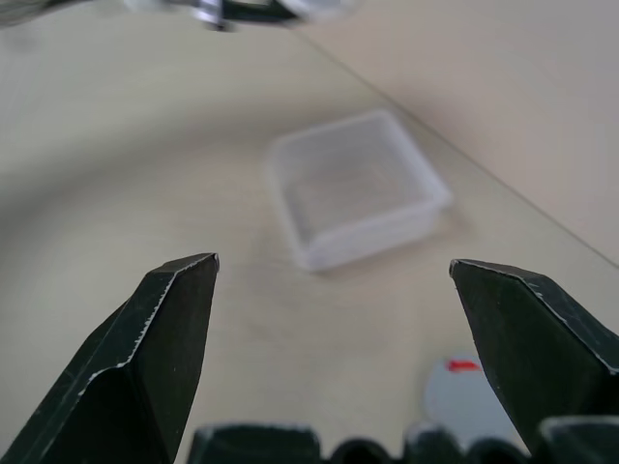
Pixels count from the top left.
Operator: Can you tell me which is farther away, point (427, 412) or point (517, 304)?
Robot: point (427, 412)
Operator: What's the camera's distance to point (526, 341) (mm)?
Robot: 72 mm
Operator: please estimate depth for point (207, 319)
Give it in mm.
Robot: 93 mm
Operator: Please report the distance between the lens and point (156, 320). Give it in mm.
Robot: 65 mm
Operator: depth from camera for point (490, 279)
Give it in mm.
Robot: 84 mm
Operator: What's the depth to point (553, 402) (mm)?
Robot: 65 mm
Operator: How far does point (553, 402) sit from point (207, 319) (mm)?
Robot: 73 mm
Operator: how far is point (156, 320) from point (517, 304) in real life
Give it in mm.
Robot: 68 mm
